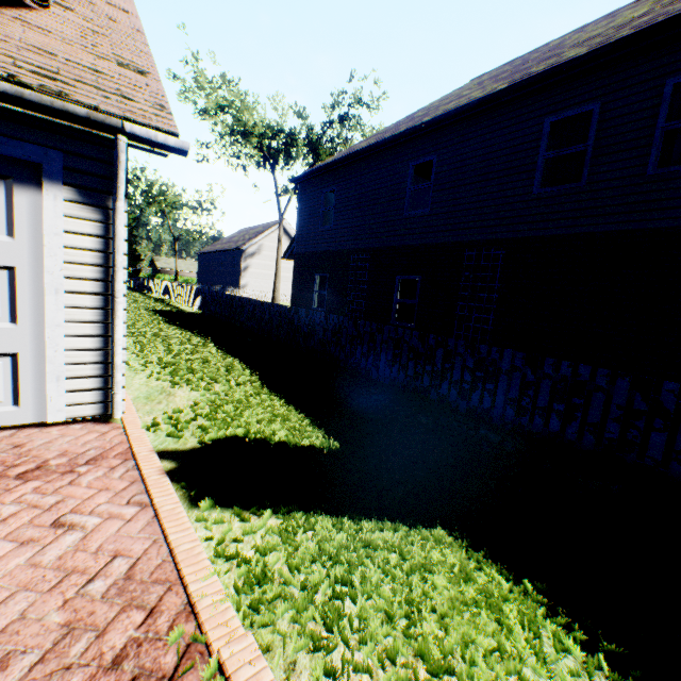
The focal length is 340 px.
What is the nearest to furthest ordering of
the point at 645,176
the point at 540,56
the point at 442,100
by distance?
the point at 645,176, the point at 540,56, the point at 442,100

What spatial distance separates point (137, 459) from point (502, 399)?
195 inches

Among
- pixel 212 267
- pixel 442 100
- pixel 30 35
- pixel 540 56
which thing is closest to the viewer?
pixel 30 35

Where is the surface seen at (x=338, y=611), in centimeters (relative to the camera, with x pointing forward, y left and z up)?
(208, 1, -165)

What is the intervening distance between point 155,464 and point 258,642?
83.3 inches

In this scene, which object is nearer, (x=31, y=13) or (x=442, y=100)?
(x=31, y=13)

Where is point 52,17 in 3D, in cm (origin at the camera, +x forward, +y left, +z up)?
(468, 396, 444)

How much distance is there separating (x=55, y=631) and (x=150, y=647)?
0.53 meters

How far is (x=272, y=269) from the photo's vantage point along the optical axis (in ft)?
143

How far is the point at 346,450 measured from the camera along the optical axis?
398 cm

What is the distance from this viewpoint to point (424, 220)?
1030cm

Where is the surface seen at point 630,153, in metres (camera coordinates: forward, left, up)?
(6.41, -5.46, 3.52)

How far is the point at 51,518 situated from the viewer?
264cm

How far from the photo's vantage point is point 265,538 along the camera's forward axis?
2.50 metres

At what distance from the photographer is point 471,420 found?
5367 mm

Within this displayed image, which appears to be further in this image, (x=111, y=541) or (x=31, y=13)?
(x=31, y=13)

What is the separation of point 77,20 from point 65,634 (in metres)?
7.50

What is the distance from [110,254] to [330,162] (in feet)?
37.3

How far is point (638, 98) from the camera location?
631cm

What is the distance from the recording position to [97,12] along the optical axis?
5785mm

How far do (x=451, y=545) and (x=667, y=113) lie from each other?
8671 mm

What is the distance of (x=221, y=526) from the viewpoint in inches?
108

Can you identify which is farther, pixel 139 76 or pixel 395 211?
pixel 395 211
